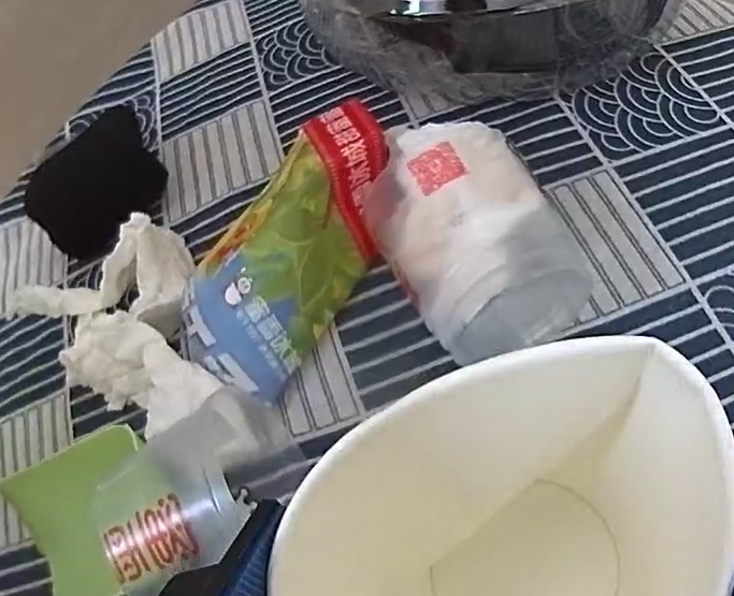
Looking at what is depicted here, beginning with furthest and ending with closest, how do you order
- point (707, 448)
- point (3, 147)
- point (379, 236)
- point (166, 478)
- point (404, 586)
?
point (3, 147), point (379, 236), point (166, 478), point (404, 586), point (707, 448)

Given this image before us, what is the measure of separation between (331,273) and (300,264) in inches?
0.68

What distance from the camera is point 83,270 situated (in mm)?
364

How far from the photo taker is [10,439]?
0.317 meters

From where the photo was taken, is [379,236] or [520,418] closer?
[520,418]

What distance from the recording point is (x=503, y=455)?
0.367 feet

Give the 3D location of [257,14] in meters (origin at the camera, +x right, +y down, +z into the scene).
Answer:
(-0.088, -0.211, 0.460)

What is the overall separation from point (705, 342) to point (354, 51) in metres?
0.224

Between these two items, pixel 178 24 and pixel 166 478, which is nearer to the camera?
pixel 166 478

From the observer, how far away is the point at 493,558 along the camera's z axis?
117 mm

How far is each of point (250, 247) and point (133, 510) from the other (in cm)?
12.0

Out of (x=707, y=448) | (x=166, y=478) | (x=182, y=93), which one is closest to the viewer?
(x=707, y=448)

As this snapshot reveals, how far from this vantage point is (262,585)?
0.324 ft

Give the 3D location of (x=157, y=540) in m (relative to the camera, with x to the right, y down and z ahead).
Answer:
(-0.066, 0.072, 0.185)

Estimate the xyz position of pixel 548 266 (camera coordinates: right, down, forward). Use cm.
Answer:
(6.1, -1.1, 21.7)

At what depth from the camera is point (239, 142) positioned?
378 millimetres

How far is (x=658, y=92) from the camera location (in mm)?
316

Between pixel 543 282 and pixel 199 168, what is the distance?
234 millimetres

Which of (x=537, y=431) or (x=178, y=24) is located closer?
(x=537, y=431)

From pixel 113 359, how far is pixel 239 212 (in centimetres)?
10.6

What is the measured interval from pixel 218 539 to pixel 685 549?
13.4 cm

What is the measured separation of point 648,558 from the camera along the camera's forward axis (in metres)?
0.100

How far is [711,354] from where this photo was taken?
9.28 inches
